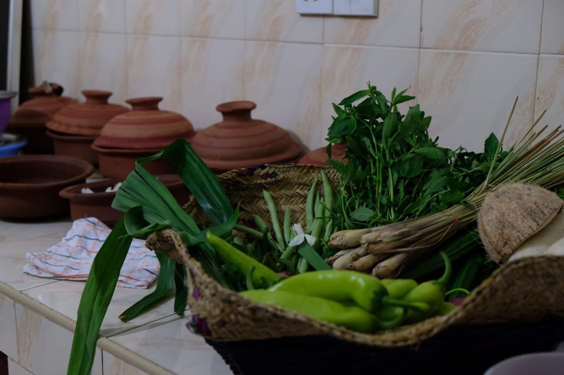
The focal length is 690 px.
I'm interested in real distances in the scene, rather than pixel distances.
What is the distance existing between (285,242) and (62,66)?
4.91 feet

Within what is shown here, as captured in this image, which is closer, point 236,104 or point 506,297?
point 506,297

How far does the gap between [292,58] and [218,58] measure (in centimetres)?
25

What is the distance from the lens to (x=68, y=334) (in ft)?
3.52

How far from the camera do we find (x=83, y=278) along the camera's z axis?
1.22 metres

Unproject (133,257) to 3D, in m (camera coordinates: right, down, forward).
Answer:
(-0.27, 0.13, 1.25)

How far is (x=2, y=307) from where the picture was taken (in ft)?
4.02

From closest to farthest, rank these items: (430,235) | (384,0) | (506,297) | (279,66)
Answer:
(506,297) < (430,235) < (384,0) < (279,66)

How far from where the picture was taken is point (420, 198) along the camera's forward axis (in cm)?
98

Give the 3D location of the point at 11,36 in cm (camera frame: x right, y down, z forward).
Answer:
(-89, -50, 226)

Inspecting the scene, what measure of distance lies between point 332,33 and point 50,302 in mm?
791

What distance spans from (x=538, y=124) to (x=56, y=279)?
0.89m

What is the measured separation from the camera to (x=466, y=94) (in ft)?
4.15

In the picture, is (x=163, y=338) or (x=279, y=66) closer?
(x=163, y=338)

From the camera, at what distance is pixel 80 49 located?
2.20 meters

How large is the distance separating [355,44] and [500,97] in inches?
13.7

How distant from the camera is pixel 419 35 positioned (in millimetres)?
1314

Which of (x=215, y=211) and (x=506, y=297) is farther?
(x=215, y=211)

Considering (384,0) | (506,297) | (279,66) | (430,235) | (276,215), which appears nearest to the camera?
(506,297)

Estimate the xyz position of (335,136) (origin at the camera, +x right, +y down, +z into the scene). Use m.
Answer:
(0.08, -0.08, 1.05)

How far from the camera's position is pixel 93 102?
6.18ft

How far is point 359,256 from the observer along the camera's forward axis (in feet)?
3.05

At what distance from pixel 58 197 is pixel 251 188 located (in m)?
0.56
